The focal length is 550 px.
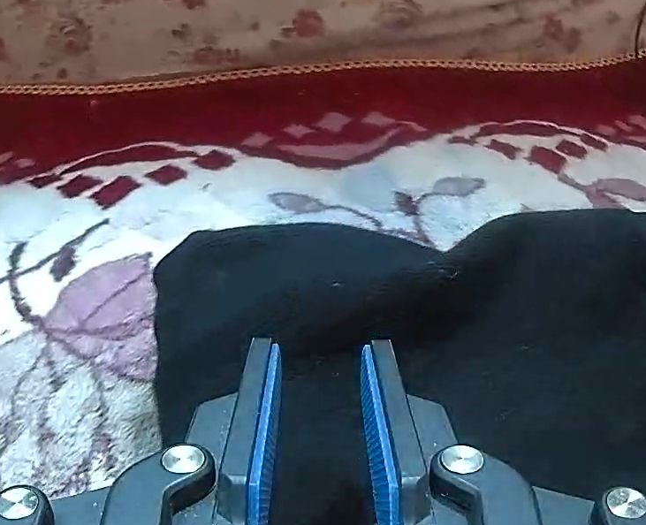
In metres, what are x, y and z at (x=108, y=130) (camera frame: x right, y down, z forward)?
(-0.156, -0.094, 0.363)

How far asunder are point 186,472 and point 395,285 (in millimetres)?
96

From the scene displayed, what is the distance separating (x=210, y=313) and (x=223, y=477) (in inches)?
3.58

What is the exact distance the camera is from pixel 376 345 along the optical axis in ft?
0.394

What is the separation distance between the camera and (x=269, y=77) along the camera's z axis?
0.407 m

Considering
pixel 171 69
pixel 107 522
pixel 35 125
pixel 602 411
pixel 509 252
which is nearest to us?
pixel 107 522

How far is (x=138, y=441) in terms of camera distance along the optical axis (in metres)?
0.192

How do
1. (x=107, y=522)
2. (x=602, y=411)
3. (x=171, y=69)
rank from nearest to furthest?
(x=107, y=522) < (x=602, y=411) < (x=171, y=69)

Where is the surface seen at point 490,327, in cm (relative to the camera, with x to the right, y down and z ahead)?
(5.4, 2.1, 16.9)

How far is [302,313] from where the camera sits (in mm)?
158

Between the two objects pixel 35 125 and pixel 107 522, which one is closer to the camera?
pixel 107 522

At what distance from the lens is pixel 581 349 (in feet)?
0.535

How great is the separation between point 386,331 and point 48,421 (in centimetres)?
14.2

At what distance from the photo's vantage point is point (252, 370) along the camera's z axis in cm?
11.0

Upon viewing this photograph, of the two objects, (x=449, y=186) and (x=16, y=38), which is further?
(x=16, y=38)

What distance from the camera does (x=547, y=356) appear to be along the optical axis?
0.533ft

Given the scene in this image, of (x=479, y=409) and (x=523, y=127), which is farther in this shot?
(x=523, y=127)

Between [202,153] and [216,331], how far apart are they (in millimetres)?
202

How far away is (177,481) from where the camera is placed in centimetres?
7.6

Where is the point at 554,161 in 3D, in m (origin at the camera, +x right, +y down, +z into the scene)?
(0.155, -0.066, 0.336)

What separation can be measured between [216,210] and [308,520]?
199mm

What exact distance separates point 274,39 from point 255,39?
0.048 feet

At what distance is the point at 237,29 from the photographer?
392 mm
